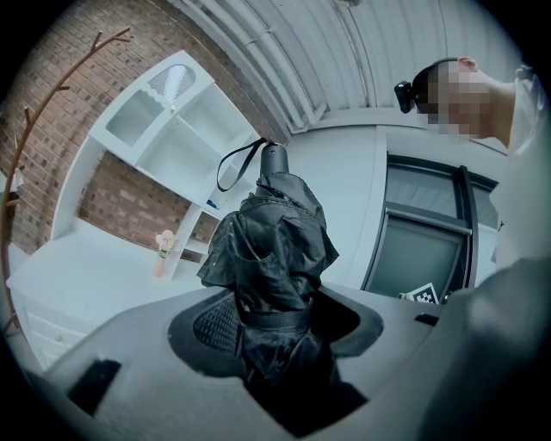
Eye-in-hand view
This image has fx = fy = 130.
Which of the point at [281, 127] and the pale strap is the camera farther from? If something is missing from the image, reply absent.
absent
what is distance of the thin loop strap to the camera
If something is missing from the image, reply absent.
Somewhere near 78.1 centimeters.
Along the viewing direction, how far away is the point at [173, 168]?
It's 67.9 centimeters away.
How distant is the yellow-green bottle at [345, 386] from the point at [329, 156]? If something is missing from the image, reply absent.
absent
